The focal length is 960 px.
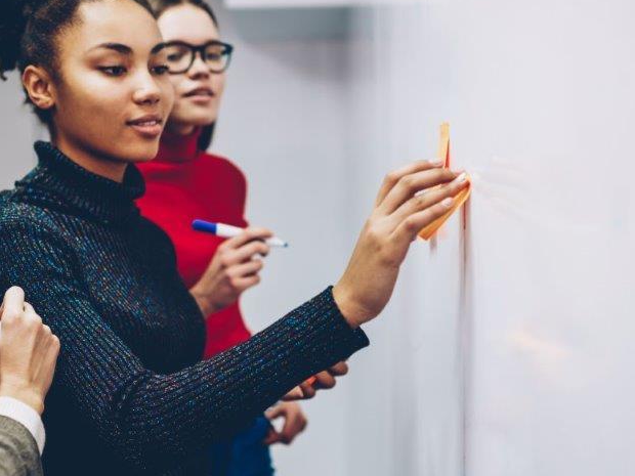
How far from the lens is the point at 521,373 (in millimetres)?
863

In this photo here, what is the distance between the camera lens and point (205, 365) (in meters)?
0.96

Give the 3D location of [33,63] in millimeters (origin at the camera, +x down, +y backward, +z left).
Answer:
(-219, -1188, 356)

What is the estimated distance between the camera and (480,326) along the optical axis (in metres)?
1.03

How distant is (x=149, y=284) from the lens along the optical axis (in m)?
1.15

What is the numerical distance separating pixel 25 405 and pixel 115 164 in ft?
1.43

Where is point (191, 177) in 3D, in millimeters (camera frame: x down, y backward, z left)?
(-117, -1846, 244)

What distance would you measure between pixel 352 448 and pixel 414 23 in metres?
2.02

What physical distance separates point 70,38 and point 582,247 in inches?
28.0

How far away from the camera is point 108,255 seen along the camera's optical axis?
1.10 m

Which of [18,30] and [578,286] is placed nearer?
[578,286]

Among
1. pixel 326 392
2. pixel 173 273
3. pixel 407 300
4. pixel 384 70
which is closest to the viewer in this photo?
pixel 173 273

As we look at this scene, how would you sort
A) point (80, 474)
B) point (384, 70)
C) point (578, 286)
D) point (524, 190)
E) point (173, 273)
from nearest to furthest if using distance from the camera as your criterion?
point (578, 286) → point (524, 190) → point (80, 474) → point (173, 273) → point (384, 70)

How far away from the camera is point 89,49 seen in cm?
115

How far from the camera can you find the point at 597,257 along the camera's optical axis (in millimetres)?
680

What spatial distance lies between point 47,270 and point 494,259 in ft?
1.52

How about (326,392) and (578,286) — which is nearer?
(578,286)

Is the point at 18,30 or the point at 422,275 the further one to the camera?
the point at 422,275

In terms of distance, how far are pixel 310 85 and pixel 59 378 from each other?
102 inches

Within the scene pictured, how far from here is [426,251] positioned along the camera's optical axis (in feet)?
4.63

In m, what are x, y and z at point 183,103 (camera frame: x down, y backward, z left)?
(-0.25, -1.82, 0.25)

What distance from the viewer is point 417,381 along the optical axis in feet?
5.20

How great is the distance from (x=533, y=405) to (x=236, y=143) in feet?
8.85
